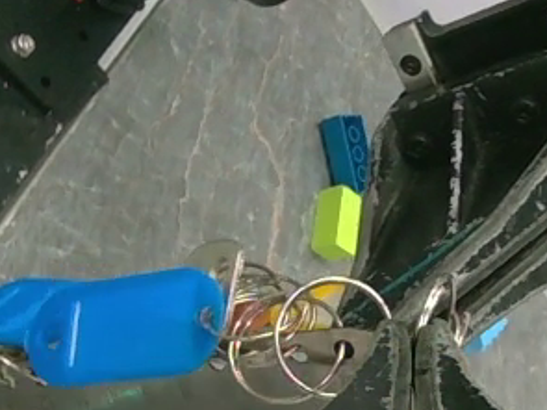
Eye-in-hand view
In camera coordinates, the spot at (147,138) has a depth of 50 cm.
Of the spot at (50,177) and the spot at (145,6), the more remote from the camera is the spot at (145,6).
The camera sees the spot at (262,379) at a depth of 16 cm.
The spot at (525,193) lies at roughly 16 cm from the camera.
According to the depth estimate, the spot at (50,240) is 44 cm from the camera.
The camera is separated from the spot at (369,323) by 15 cm.
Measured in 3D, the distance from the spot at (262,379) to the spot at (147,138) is 36 cm.
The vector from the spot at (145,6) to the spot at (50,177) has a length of 14 cm.
